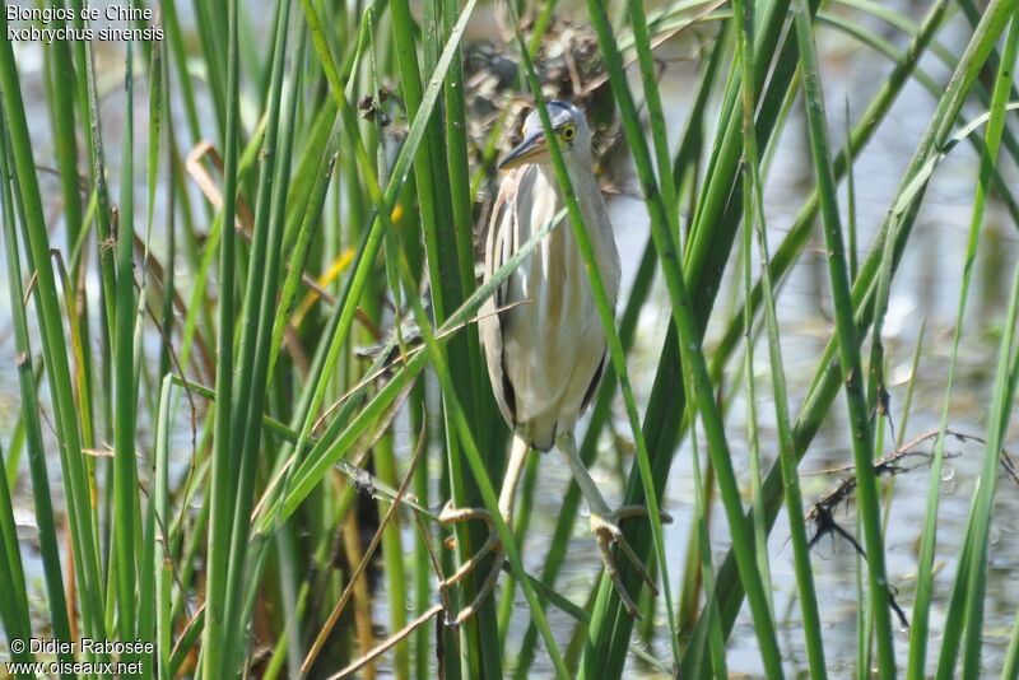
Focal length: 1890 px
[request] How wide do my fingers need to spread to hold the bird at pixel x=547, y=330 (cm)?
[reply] approximately 6.6 centimeters
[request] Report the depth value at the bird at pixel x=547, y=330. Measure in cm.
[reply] approximately 100.6 centimeters
